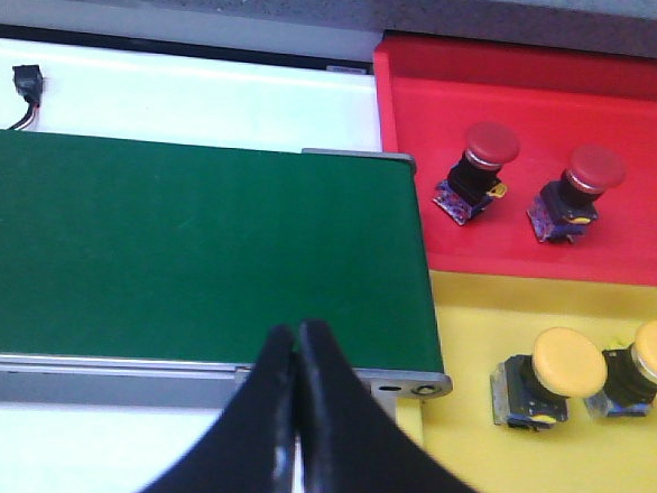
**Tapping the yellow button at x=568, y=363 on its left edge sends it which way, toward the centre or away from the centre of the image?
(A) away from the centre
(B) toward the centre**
A

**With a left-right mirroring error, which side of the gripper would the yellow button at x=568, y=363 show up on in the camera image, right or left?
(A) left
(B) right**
A

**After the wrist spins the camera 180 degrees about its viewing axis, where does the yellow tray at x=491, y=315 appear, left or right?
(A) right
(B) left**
B

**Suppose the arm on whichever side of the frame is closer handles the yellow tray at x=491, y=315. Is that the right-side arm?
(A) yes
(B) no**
A

